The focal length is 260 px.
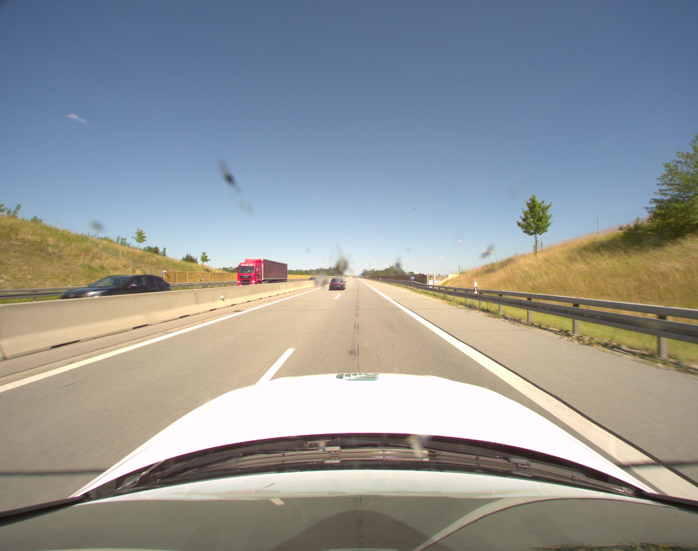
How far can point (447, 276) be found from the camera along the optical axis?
111 feet

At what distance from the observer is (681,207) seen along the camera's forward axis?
40.6 feet

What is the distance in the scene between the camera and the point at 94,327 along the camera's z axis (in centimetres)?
655

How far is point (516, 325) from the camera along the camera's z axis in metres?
7.68

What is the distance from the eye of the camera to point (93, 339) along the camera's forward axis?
6.37 metres

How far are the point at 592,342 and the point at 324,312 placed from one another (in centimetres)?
826

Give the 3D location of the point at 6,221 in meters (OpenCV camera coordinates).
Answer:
(-35.33, -5.25, 26.58)

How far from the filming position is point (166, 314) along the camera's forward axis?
9071 mm

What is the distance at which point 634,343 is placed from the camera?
571cm

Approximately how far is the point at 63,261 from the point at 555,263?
42.5 metres

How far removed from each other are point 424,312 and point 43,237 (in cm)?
3982

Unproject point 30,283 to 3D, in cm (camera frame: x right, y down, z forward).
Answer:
(-2523, 71, 2036)

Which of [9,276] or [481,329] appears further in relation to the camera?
[9,276]

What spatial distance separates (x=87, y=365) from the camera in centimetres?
462

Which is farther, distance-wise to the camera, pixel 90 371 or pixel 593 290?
pixel 593 290

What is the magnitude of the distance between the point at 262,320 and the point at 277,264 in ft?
117

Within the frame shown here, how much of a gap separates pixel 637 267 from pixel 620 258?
2.28 meters

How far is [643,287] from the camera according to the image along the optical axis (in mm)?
10298

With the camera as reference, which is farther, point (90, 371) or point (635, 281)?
point (635, 281)

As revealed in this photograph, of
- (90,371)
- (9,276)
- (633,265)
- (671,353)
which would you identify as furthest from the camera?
(9,276)

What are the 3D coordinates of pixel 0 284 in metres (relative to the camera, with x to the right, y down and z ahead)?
(-24.84, 0.76, 18.34)

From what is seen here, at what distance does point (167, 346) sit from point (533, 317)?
36.9 ft

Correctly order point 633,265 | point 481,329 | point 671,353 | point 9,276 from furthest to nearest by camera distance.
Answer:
point 9,276, point 633,265, point 481,329, point 671,353
